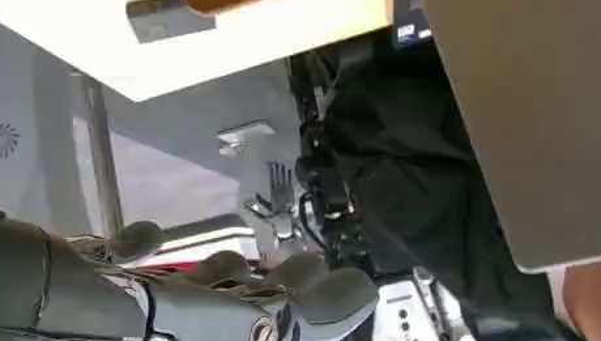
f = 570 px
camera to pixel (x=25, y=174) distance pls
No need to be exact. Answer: 1304 mm
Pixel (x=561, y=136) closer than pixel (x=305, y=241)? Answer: yes
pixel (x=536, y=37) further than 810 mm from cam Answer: no
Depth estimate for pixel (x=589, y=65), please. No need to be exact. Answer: 326 mm
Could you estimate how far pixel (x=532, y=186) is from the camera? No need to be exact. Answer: 314 mm
